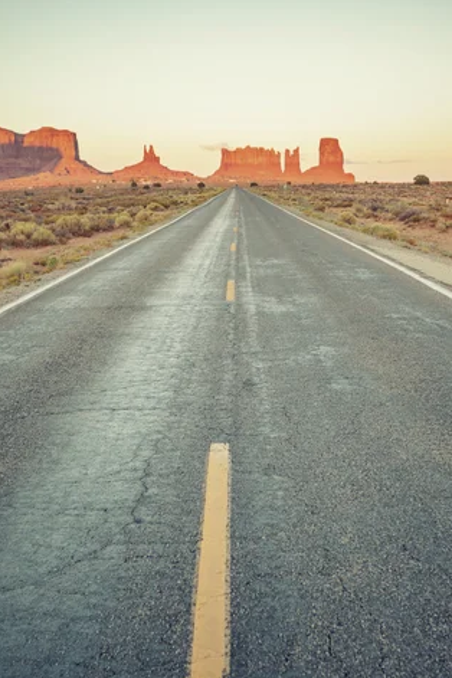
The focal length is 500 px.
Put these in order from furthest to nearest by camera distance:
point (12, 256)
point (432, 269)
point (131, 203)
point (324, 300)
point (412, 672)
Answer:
point (131, 203), point (12, 256), point (432, 269), point (324, 300), point (412, 672)

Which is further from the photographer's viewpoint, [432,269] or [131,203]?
[131,203]

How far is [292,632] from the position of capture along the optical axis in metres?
2.16

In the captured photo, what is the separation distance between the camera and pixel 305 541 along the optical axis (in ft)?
8.85

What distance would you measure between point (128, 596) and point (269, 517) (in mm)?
907

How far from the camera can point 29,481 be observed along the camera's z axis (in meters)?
3.29

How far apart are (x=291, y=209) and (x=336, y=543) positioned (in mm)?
36163

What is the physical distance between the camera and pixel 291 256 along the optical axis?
43.2ft

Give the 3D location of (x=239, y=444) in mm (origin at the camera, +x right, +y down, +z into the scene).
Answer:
(96, 762, 3703)

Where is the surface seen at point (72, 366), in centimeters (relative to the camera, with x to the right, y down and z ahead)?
(-168, 29, 541)

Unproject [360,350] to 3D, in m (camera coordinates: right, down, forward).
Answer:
(1.55, 0.12, 5.87)

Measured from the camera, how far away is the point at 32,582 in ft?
8.02

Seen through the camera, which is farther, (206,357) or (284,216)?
(284,216)

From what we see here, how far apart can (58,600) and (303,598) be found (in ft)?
3.67

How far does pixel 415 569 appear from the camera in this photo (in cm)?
252

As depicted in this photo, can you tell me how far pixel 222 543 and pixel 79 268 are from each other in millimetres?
10414

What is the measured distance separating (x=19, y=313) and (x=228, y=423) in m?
5.20

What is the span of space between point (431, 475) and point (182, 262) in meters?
9.74

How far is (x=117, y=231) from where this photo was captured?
78.7 feet

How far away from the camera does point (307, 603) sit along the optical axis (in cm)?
230

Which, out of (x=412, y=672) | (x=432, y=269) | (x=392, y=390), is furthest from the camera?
(x=432, y=269)

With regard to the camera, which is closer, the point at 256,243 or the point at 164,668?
the point at 164,668

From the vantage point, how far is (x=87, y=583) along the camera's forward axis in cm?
244
